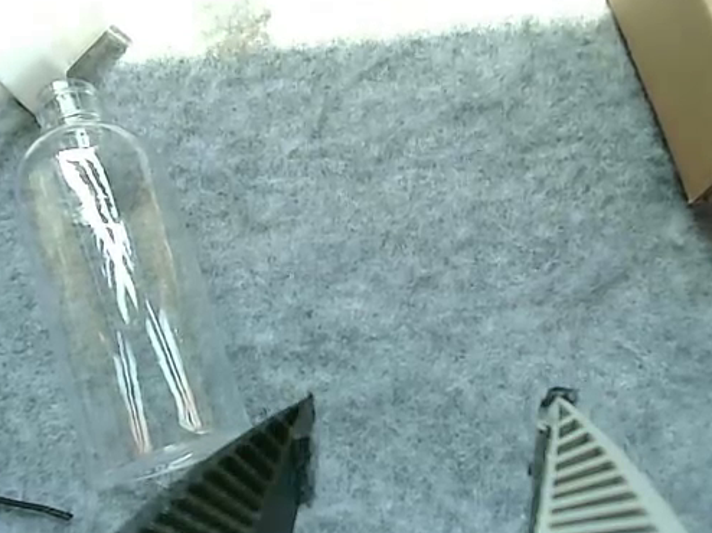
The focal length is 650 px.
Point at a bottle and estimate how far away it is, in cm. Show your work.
Pixel: (123, 294)
Endpoints: (57, 83), (176, 468)
Span in pixels = √((176 - 57)² + (468 - 83)²) = 403 px
Actual span ≈ 11.4 cm
Distance from the camera = focal length × actual span / span in pixels = 650 × 11.4 / 403 = 18.4 cm
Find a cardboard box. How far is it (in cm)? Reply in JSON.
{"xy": [709, 39], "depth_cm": 14.6}
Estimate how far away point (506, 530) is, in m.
0.169
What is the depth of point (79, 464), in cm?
18.8
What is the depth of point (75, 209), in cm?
17.0
